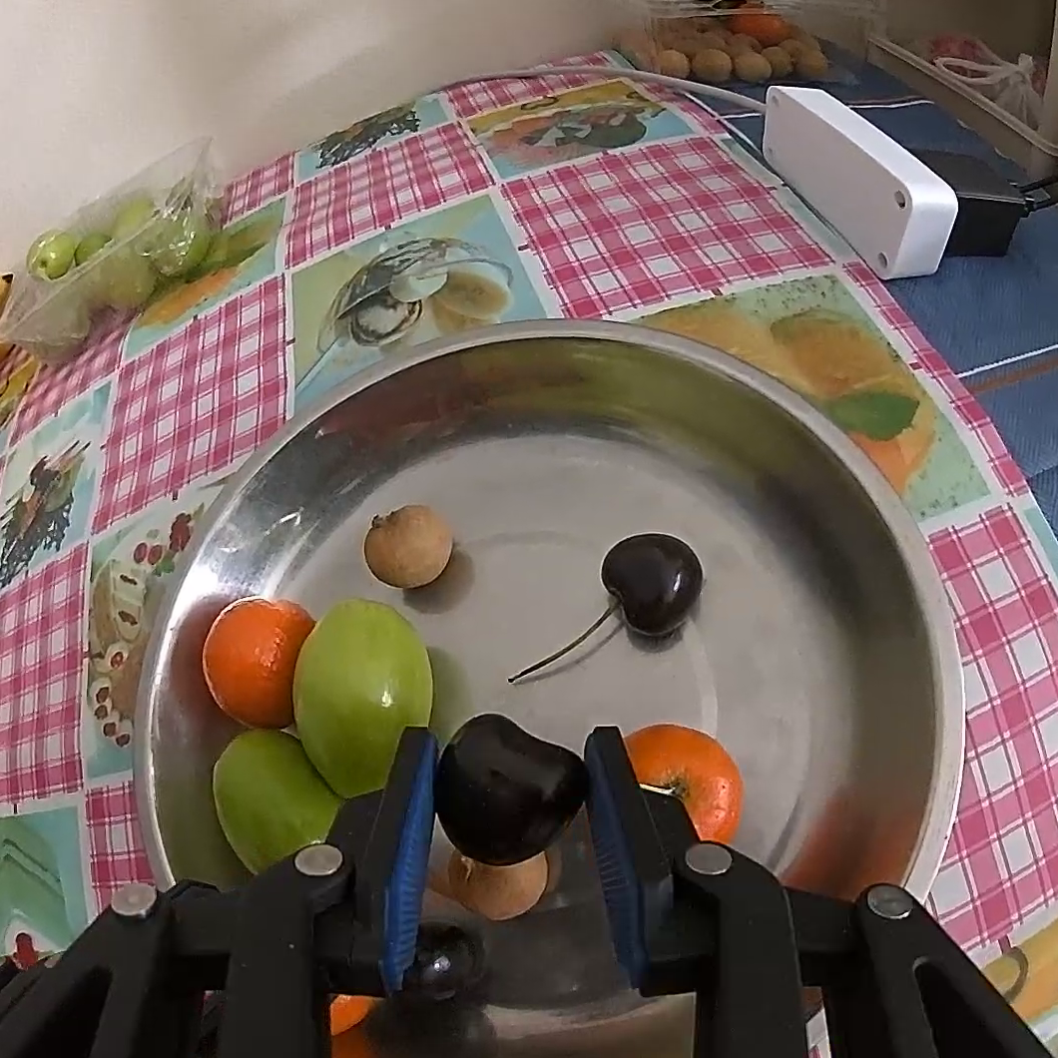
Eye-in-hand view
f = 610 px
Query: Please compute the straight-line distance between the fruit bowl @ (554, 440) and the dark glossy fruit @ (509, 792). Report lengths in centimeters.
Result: 12.5
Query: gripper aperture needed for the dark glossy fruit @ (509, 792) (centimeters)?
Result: 2.7
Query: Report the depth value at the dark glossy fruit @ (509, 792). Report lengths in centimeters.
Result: 11.0
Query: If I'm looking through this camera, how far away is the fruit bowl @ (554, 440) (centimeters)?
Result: 19.9
